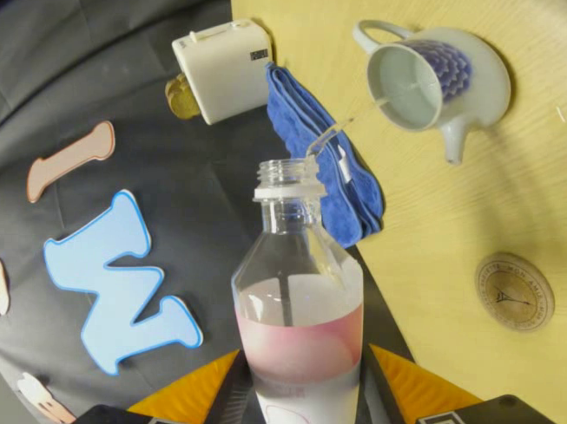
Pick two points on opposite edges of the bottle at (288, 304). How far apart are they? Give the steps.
Physical size: about 5.3 cm
Endpoints: (234, 304), (362, 304)
Apparent size = 362 - 234 = 128 px
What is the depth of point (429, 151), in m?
0.25
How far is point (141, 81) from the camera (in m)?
0.49
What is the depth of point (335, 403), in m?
0.11
